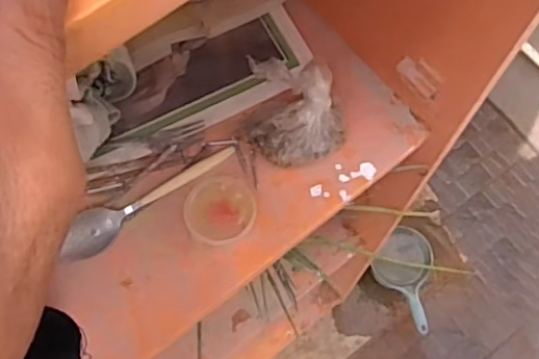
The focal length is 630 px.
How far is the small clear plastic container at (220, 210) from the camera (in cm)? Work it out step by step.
Edge pixels: (183, 210), (257, 210)
True size ≈ 6.6 cm
Size in pixels = 257 - 183 = 74 px
Depth = focal length · true size / size in pixels = 630 · 6.6 / 74 = 56.2 cm
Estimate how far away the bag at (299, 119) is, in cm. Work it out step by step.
Edge pixels: (281, 62), (281, 167)
True size ≈ 9.4 cm
Size in pixels = 167 - 62 = 105 px
Depth = focal length · true size / size in pixels = 630 · 9.4 / 105 = 56.4 cm
